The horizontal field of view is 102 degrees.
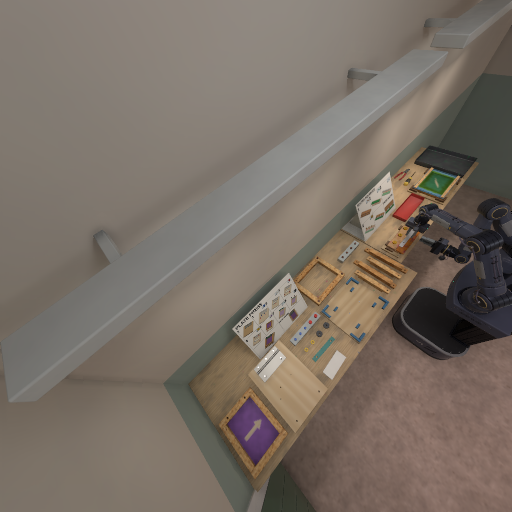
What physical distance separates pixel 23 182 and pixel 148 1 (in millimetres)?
304

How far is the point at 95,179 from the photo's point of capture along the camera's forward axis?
0.349 m

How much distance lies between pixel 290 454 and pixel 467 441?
4.124 ft

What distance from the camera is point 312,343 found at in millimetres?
1167

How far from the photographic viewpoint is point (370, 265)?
1.380 metres

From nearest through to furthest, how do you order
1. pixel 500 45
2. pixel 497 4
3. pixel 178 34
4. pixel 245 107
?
pixel 178 34 → pixel 245 107 → pixel 497 4 → pixel 500 45

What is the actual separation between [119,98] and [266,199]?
272mm

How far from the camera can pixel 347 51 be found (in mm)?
592

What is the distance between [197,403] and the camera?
1.094 meters

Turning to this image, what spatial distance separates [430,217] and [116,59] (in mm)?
1431

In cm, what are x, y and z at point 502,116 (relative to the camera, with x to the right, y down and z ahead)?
(254.1, -143.8, 212.5)

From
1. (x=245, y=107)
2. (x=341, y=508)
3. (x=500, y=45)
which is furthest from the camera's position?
(x=500, y=45)

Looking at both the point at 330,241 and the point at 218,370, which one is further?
the point at 330,241

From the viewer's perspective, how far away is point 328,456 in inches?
59.95

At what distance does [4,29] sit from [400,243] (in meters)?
1.659

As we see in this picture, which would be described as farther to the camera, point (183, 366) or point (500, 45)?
point (500, 45)

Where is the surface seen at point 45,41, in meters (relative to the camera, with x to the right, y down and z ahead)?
(-0.247, -0.252, 0.242)

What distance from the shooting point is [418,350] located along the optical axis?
5.895 ft

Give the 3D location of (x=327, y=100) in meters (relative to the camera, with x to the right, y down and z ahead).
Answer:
(0.226, -0.490, 0.650)

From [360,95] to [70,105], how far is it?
61.2 centimetres

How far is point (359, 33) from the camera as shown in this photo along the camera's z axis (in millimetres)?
586

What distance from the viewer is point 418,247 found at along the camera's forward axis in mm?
2322

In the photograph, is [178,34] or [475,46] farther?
[475,46]
